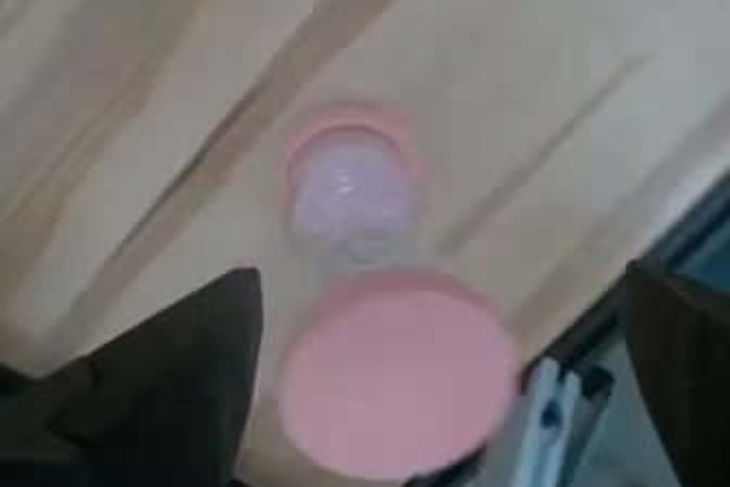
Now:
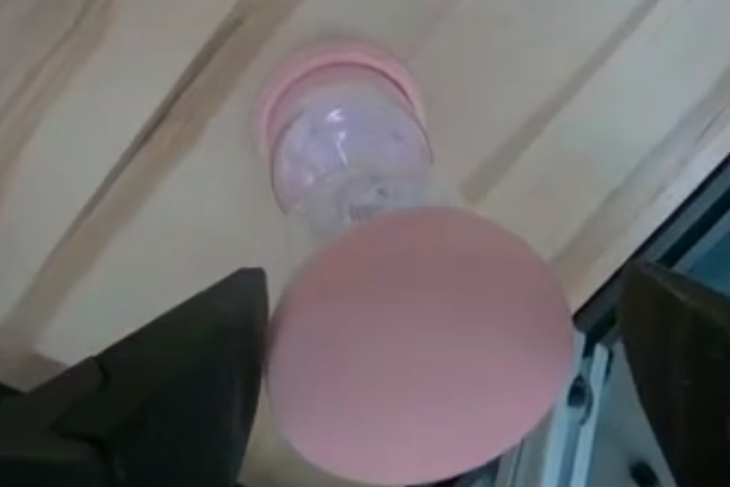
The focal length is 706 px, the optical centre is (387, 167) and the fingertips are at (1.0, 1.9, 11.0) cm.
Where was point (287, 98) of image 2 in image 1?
[304, 155]
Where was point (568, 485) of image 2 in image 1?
out of view
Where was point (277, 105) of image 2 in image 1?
[294, 159]
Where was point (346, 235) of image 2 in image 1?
[342, 281]
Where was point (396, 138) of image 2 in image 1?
[390, 197]
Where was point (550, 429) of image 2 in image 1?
[521, 453]
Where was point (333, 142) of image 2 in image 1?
[338, 200]
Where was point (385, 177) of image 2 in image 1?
[374, 235]
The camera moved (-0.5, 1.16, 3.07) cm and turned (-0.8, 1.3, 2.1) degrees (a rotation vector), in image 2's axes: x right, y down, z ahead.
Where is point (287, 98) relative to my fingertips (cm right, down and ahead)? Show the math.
Match in image 1: (304, 155)
Lens distortion: small
With the camera's turn undone = (304, 155) rotated by (0.8, -1.3, -2.1) degrees = (287, 148)
Disparity in y = 148 - 98 = 50 px
Pixels from centre = 148 - 167 = -19 px
Depth = (focal length · move down - pixels from centre · move ahead) / disparity = (706 · 1.16 - (-19) · 3.07) / 50 = (818.96 - (-58.33)) / 50 = 877.29 / 50 = 17.5 cm
Right of the camera = (x - centre x) · depth / focal length = (287 - 387) · 17.5 / 706 = -2.5 cm
Down from the camera = (y - centre y) · depth / focal length = (98 - 167) · 17.5 / 706 = -1.7 cm
From the fingertips = (right, down, depth) - fingertips = (-2.5, -1.7, 17.5) - (1.0, 1.9, 11.0) = (-3.5, -3.6, 6.5) cm
Would closing now pinch that exact spot? no
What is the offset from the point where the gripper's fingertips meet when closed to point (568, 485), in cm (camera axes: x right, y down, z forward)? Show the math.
Match in image 1: out of view, so can't triangulate
Depth ≈ 21.1 cm
Right of the camera = (x - centre x) · depth / focal length = (568 - 387) · 21.1 / 706 = 5.4 cm
Down from the camera = (y - centre y) · depth / focal length = (485 - 167) · 21.1 / 706 = 9.5 cm
From the fingertips = (right, down, depth) - fingertips = (5.4, 9.5, 21.1) - (1.0, 1.9, 11.0) = (4.4, 7.6, 10.1) cm
Would closing now pinch that exact spot? no
